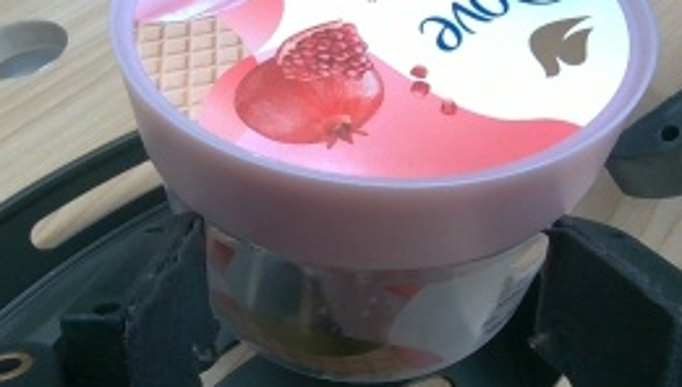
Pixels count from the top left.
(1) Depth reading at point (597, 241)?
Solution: 7.9 cm
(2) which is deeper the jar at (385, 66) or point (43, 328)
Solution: point (43, 328)
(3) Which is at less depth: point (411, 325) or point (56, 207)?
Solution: point (411, 325)
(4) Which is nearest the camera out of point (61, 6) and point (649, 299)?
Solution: point (649, 299)
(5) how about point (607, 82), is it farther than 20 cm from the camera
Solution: no
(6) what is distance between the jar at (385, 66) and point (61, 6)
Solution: 29.3 cm
